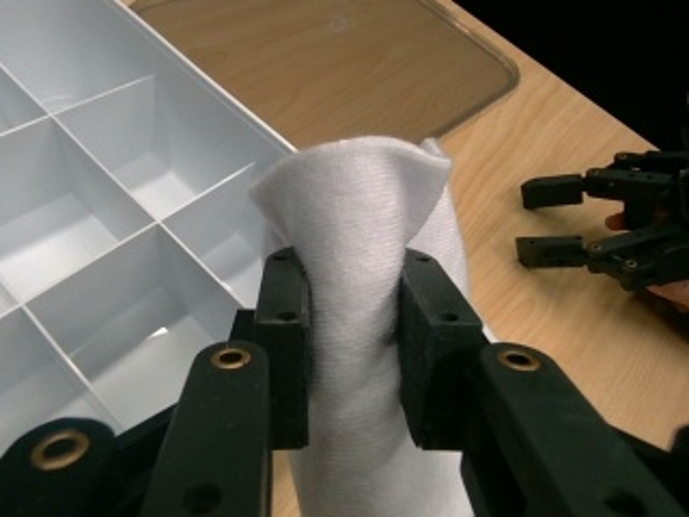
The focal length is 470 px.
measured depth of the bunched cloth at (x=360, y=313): 4 in
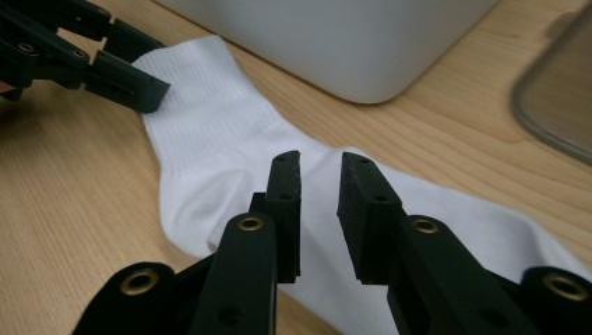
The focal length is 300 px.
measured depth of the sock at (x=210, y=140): 7 in
